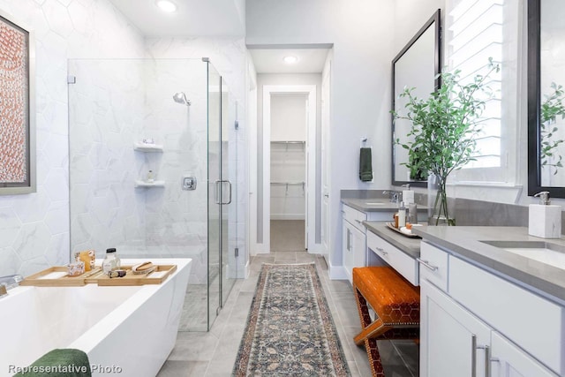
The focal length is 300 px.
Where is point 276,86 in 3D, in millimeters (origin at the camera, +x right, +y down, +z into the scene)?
(-83, -1476, 4301)

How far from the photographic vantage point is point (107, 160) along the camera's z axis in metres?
2.36

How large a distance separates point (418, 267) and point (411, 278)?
73 mm

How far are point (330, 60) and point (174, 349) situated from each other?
316cm

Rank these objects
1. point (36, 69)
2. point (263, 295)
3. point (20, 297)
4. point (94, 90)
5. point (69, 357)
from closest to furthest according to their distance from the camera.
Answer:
point (69, 357)
point (20, 297)
point (36, 69)
point (94, 90)
point (263, 295)

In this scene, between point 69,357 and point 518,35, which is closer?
point 69,357

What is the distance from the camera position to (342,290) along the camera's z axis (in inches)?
115

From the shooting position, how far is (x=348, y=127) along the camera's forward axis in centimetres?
325

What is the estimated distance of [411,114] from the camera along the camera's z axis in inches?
109

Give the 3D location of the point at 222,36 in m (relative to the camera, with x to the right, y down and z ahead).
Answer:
(-0.64, -1.60, 3.11)

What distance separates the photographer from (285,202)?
23.9 feet

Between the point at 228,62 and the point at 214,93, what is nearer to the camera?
the point at 214,93

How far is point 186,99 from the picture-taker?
2.51 metres

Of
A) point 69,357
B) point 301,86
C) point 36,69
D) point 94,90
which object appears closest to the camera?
point 69,357

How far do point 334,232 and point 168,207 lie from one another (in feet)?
5.79

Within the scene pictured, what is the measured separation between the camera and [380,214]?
2.34m

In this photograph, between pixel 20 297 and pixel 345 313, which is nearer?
pixel 20 297

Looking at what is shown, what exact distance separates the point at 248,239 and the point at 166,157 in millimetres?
1460

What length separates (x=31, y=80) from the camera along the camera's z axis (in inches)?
63.7

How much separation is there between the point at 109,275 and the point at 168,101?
1548 millimetres

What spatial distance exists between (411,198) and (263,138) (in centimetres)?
265

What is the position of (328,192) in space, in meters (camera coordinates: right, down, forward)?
(0.53, 0.05, 3.41)

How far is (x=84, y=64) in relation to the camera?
6.89ft
